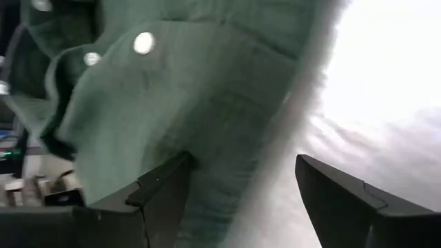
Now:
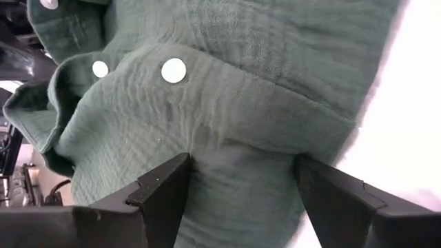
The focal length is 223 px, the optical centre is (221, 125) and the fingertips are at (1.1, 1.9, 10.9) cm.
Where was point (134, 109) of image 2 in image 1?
[120, 86]
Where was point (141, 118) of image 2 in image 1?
[127, 93]
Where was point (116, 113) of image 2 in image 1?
[107, 93]
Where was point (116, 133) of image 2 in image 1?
[110, 113]
